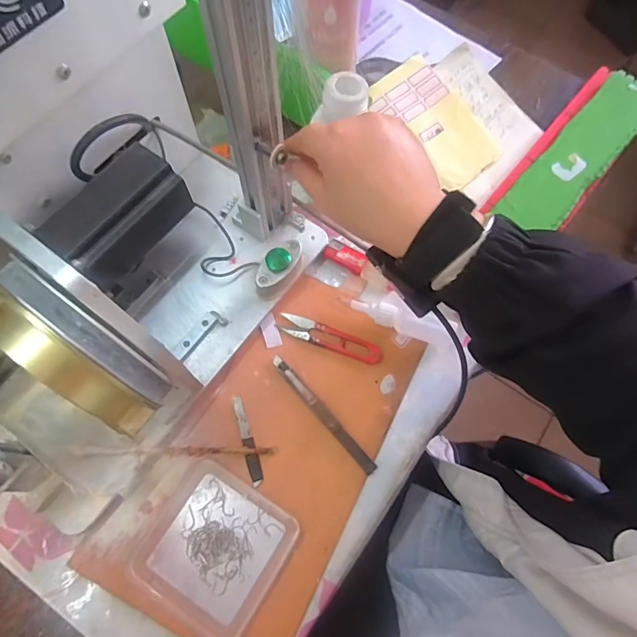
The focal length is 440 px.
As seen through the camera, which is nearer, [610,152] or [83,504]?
[83,504]

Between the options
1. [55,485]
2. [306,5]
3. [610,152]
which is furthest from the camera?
[610,152]

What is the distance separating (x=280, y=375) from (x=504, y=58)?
1.638 ft

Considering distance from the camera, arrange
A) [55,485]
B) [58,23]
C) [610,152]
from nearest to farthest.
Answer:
[58,23]
[55,485]
[610,152]

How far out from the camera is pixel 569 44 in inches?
69.02

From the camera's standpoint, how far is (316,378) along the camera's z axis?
0.421m

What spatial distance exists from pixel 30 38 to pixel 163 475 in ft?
1.075

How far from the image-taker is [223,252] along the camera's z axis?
1.457 ft

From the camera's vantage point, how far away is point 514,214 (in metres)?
0.464

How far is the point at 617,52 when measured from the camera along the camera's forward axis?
1.569 metres

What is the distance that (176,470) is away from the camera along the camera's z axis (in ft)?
1.287

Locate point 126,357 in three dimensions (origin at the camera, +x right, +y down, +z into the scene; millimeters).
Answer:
(-105, 22, 244)

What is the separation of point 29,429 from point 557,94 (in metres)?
0.676

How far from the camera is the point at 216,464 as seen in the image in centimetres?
39.2

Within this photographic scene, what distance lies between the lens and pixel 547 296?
270mm

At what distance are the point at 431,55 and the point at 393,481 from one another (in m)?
0.532

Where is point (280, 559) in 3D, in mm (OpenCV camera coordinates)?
(-31, 198, 362)

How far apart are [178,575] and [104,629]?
69 mm

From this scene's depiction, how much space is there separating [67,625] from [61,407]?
0.575 feet

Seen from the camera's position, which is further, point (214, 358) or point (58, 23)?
point (214, 358)

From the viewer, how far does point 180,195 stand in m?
0.377

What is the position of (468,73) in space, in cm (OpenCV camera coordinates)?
(17.7, -29.0, 52.9)

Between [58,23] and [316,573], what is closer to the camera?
[58,23]
